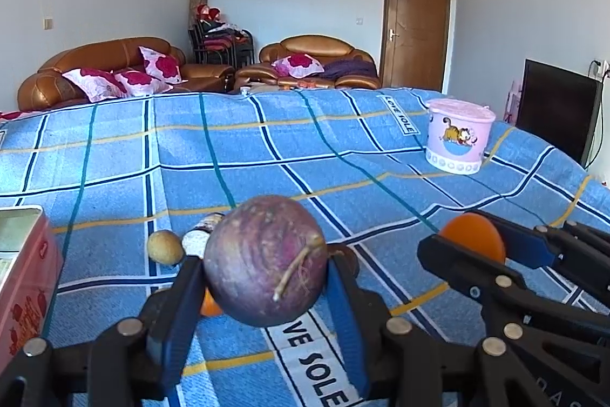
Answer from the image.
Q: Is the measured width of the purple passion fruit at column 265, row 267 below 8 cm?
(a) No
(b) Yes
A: b
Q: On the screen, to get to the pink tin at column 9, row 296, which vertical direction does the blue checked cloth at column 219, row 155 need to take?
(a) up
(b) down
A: b
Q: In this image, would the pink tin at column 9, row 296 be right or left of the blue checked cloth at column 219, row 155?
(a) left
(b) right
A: a
